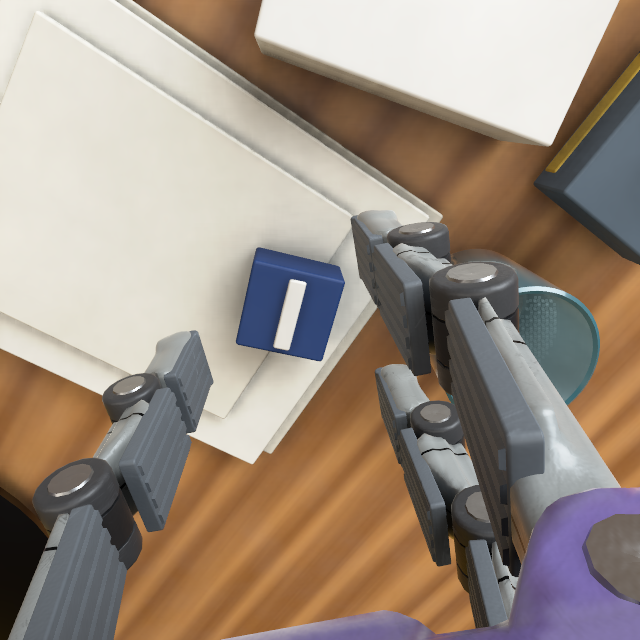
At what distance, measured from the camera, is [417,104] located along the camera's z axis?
0.27 metres

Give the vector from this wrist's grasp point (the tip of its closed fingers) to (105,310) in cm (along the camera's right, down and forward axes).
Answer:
(-12.7, -2.1, 16.5)

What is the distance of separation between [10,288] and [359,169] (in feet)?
0.74

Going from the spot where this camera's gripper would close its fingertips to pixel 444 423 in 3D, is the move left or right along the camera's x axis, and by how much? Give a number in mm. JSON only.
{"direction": "right", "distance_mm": 44}

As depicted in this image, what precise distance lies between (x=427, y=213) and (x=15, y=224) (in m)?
0.25

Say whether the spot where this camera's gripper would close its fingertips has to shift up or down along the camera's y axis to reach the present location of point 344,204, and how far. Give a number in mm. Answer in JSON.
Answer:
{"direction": "up", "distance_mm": 86}

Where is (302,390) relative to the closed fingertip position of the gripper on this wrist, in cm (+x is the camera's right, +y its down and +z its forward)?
(-0.2, 3.6, 20.5)

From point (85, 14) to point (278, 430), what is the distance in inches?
11.25

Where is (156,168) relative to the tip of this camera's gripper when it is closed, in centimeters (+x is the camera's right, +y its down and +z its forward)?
(-8.4, -10.1, 13.4)

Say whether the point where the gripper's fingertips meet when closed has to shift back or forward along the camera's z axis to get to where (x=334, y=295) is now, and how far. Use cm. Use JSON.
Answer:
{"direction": "forward", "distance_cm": 13.6}

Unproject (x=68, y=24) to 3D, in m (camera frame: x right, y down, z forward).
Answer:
(-0.132, -0.155, 0.256)

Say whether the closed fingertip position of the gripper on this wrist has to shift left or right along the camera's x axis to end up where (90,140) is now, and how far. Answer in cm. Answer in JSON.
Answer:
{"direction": "left", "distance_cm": 11.8}

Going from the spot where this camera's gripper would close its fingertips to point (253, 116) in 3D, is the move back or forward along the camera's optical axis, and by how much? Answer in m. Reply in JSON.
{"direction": "forward", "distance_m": 0.132}

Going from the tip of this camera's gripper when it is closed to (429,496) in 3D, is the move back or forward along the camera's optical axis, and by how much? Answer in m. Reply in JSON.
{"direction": "back", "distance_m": 0.033}

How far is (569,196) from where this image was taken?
0.920ft

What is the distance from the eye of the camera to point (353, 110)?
0.990 feet

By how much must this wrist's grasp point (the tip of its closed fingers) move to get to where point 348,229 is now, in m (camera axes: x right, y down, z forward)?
(0.028, -0.070, 0.154)

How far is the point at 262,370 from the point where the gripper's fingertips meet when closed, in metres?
0.20

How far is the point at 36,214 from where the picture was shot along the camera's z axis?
0.937 ft

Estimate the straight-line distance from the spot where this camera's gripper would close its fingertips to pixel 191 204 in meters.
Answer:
0.18
